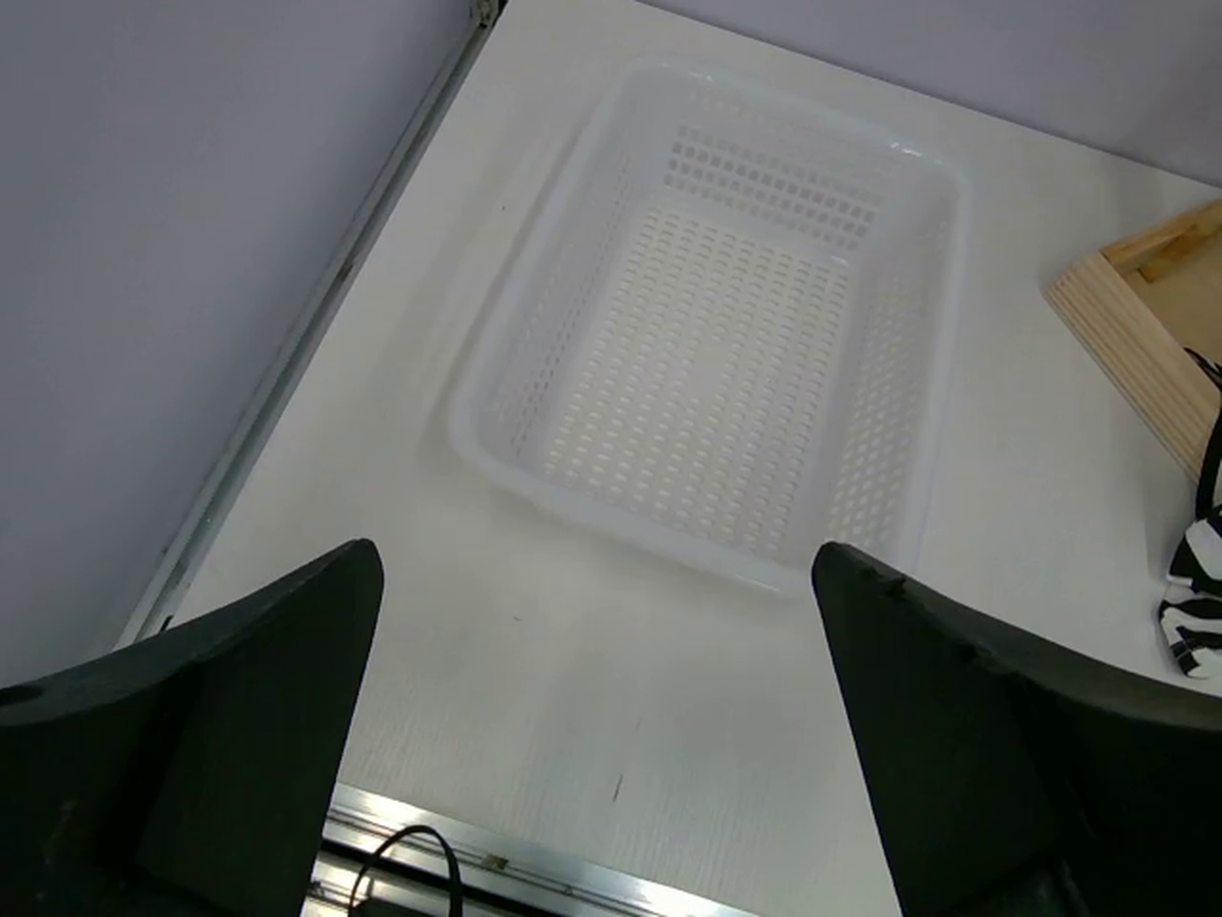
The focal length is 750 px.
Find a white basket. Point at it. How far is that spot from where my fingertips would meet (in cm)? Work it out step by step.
Where the fingertips would meet: at (604, 562), depth ~ 14.9 cm
White basket: at (707, 373), depth ~ 54.4 cm
Ahead = object depth - fingertip depth = 54.4 - 14.9 = 39.5 cm
Right of the fingertips ~ 7.0 cm
Down from the fingertips ~ -8.6 cm
Straight-line distance = sqrt(ahead**2 + right**2 + down**2) = sqrt(39.5**2 + 7.0**2 + (-8.6)**2) = 41.0 cm
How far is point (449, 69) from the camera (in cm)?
67.4
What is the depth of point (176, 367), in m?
0.448
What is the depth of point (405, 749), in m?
0.426
